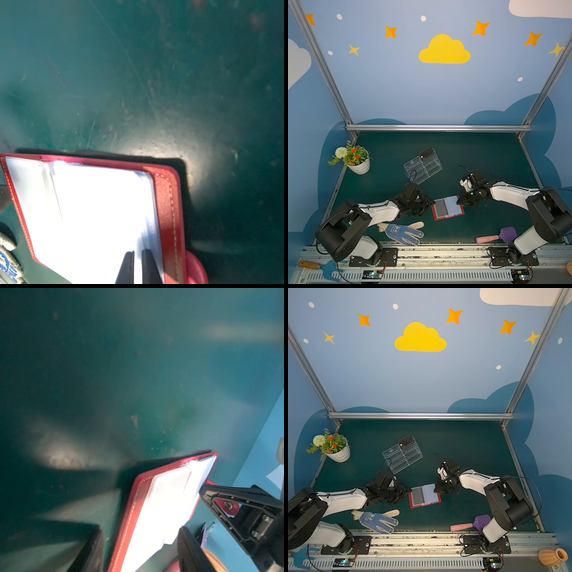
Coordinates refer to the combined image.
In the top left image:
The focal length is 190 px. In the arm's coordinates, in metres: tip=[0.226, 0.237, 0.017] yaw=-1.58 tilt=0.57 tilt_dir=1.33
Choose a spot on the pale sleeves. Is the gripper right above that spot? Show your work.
Pale sleeves: pixel (91, 219)
Spot straight below the gripper: (144, 265)
Gap right in the picture: about -0.034 m
Gap up in the picture: about 0.013 m
Picture right, in the arm's axes = (cos(yaw), sin(yaw)) = (cos(-1.58), sin(-1.58)) = (-0.009, -1.000)
Picture up, in the arm's axes = (-sin(yaw), cos(yaw)) = (1.000, -0.009)
Move = gap right * picture right + gap up * picture up = -0.034 * (-0.009, -1.000) + 0.013 * (1.000, -0.009) = (0.013, 0.034) m
Target = tip + move = (0.226, 0.237) + (0.013, 0.034) = (0.239, 0.271) m
Length of the move = sqrt(0.013^2 + 0.034^2) = 0.036 m
Lined up (within 0.02 m)? 0.036 >= 0.02, so no
